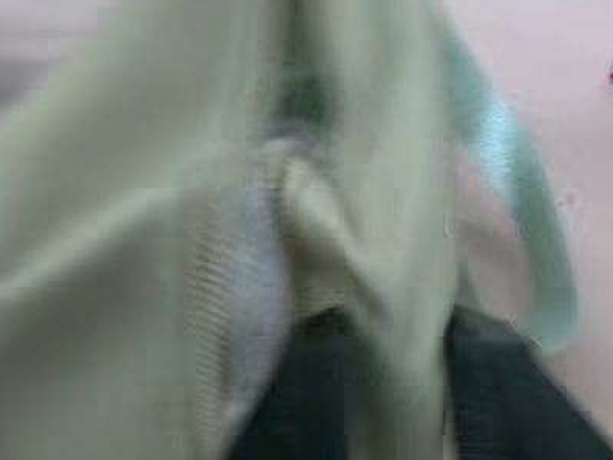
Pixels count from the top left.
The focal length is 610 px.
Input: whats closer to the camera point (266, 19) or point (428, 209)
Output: point (428, 209)
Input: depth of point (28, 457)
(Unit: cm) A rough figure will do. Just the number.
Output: 9
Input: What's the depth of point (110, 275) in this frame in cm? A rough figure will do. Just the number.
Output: 9
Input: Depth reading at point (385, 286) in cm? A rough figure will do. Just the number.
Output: 8
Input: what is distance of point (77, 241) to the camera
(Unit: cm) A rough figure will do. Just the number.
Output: 9
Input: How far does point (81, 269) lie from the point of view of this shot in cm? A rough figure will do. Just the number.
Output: 9
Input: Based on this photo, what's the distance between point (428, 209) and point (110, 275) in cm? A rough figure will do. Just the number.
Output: 5
